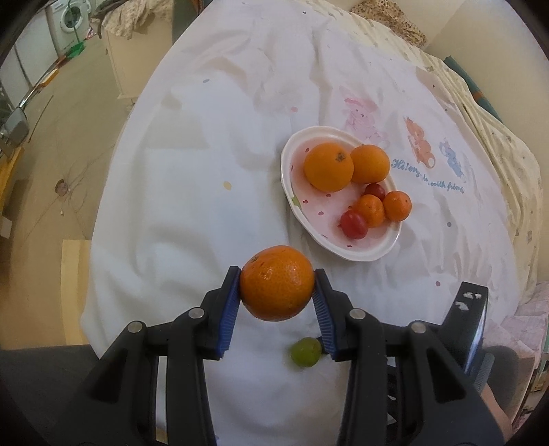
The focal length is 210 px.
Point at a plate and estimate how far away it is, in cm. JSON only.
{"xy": [317, 209], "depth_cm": 25.9}
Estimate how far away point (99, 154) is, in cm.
64.9
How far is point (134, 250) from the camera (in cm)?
17.4
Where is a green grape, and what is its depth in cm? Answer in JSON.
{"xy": [305, 352], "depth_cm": 17.5}
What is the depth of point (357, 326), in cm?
6.8
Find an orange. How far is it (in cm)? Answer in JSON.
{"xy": [277, 279], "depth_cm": 9.7}
